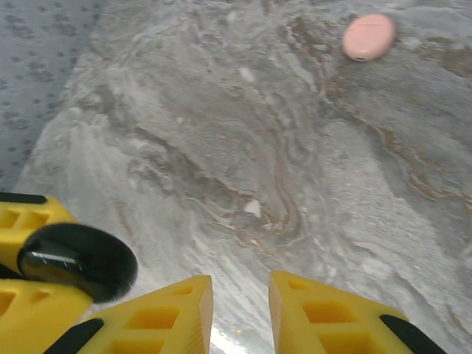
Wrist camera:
Determine the lateral and vertical displacement of the end effector required to align it with the round pink case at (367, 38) in the gripper's frame. Use mm. No need to be exact. -> 132 millimeters to the right / 72 millimeters up
Looking at this frame, should the TCP go left to align with the small black curved earbud? True or false? -> true
Along the approach vector, what's the offset from the TCP to the small black curved earbud? Use mm. No need to be exact. -> around 20 millimeters
Forward distance along the approach axis, fingertips to the round pink case? Use mm. No need to be exact. -> around 257 millimeters
